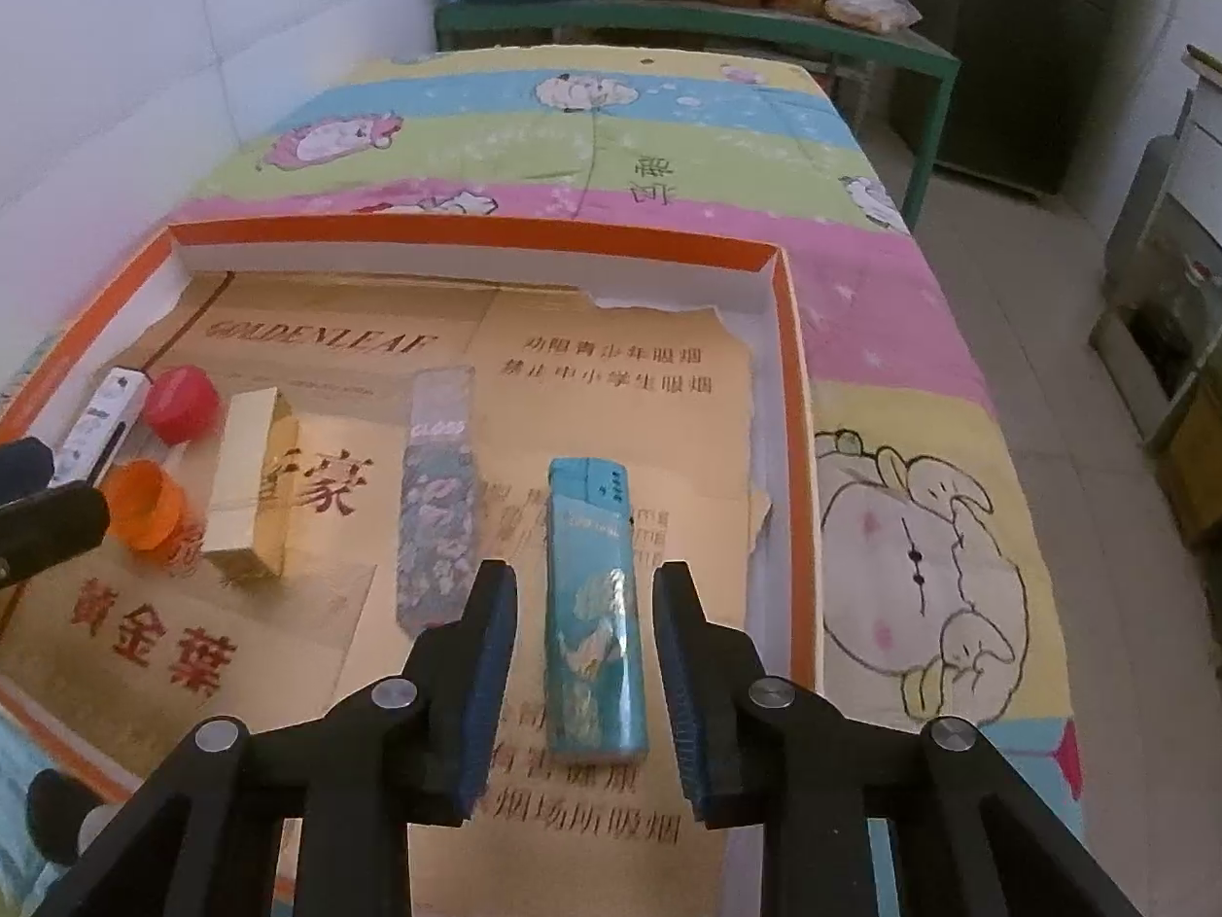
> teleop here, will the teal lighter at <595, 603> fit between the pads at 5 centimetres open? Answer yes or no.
Yes
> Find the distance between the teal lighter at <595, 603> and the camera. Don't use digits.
Fourteen centimetres
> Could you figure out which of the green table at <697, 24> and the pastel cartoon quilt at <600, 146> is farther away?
The green table
